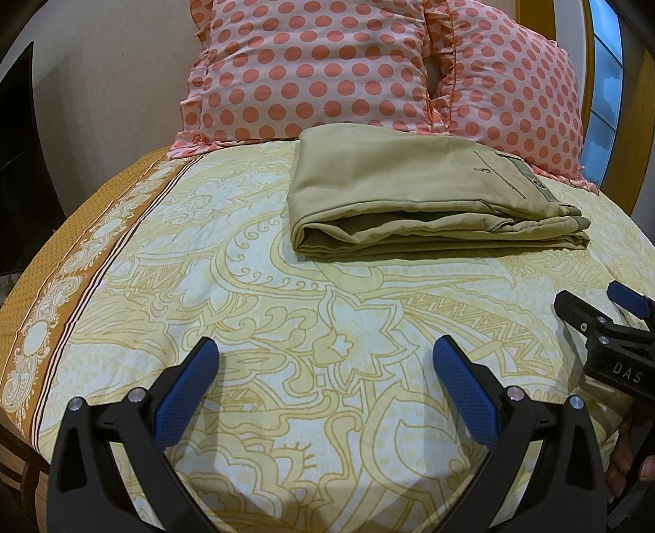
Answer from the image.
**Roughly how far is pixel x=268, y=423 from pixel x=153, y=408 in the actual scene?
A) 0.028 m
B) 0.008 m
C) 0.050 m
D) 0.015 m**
C)

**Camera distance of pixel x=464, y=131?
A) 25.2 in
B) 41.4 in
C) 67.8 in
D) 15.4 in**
D)

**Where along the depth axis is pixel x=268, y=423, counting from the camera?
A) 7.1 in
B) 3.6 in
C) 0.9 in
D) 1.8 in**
B)

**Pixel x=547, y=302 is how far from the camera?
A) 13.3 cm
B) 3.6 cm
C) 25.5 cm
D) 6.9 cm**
A)

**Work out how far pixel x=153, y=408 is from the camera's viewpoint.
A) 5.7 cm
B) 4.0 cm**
A)

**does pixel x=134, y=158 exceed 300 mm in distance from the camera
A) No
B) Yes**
B)

